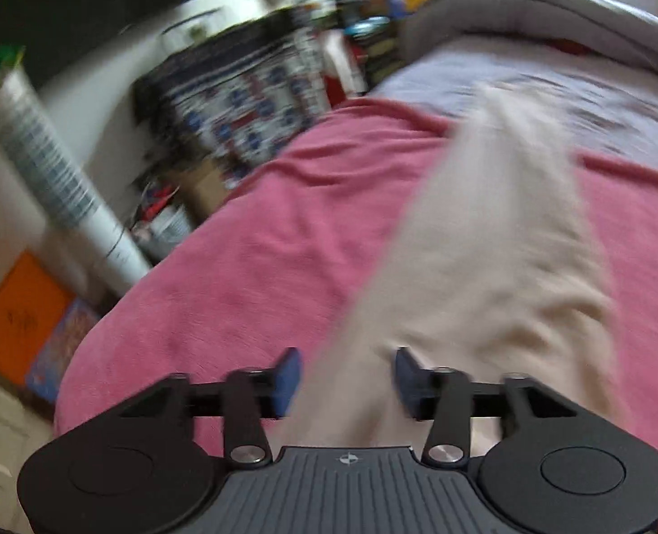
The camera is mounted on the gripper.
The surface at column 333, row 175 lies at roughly 34.6 cm from the camera.
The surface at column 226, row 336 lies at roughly 24.8 cm from the camera.
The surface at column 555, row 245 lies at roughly 22.5 cm from the camera.
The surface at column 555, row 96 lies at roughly 39.9 cm from the camera.
